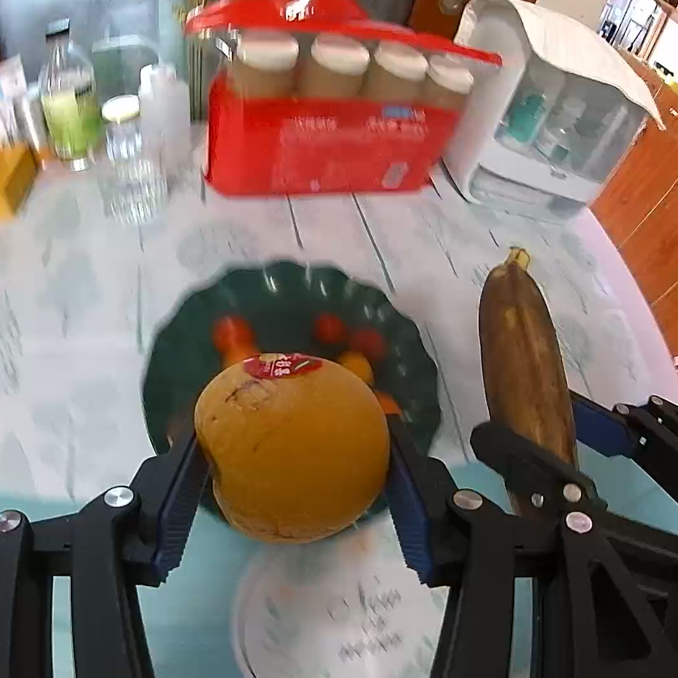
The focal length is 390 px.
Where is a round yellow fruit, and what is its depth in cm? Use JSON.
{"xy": [291, 431], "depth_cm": 8.5}
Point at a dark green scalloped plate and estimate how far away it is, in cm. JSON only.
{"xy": [281, 299], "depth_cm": 35.7}
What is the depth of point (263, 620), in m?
0.23
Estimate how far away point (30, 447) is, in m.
0.27
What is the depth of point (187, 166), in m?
0.46
